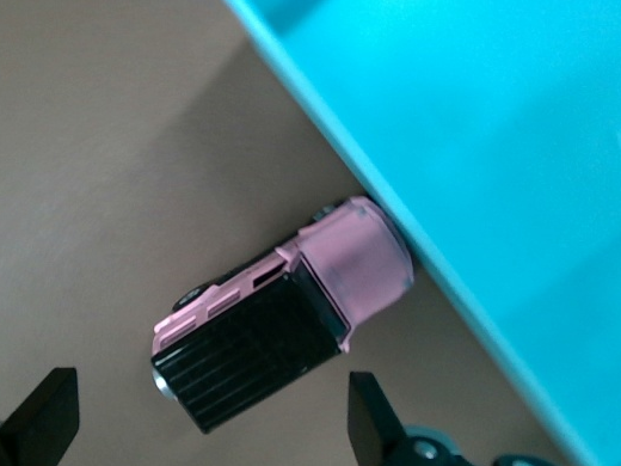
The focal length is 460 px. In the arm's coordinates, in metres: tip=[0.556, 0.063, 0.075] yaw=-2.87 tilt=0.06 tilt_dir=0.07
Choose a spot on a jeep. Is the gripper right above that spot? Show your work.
Jeep: pixel (281, 324)
Spot straight below the gripper: (225, 346)
Offset right in the picture ≈ 0.024 m
Offset up in the picture ≈ 0.010 m
Picture right, in the arm's axes = (cos(yaw), sin(yaw)) = (cos(-2.87), sin(-2.87)) = (-0.963, -0.268)
Picture up, in the arm's axes = (-sin(yaw), cos(yaw)) = (0.268, -0.963)
Move = offset right × picture right + offset up × picture up = 0.024 × (-0.963, -0.268) + 0.010 × (0.268, -0.963) = (-0.020, -0.016) m
New position = tip + move = (0.556, 0.063) + (-0.020, -0.016) = (0.536, 0.047) m
Length of the move = √((-0.020)² + (-0.016)²) = 0.026 m
Lined up (within 0.02 m)? 0.026 ≥ 0.02, so no
